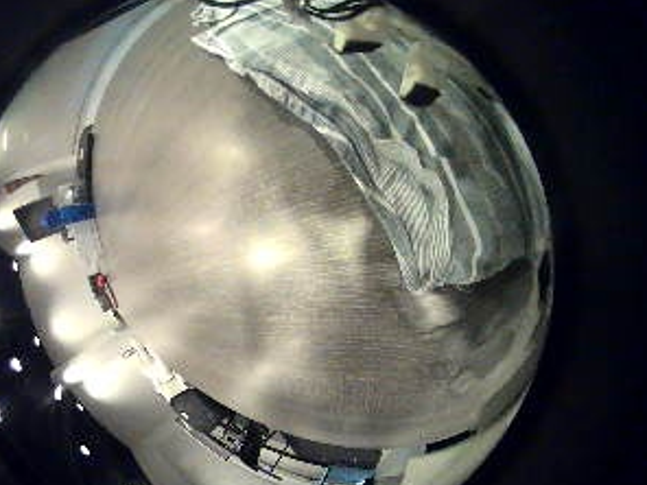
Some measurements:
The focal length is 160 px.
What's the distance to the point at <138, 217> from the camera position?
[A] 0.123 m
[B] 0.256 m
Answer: [A] 0.123 m
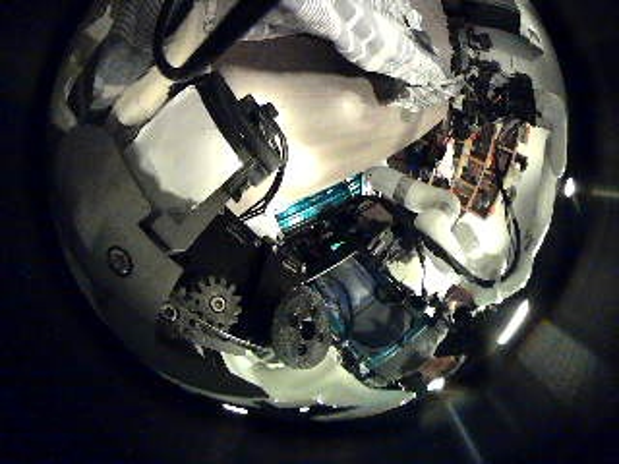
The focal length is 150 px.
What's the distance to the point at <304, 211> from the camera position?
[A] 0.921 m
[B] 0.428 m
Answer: [B] 0.428 m
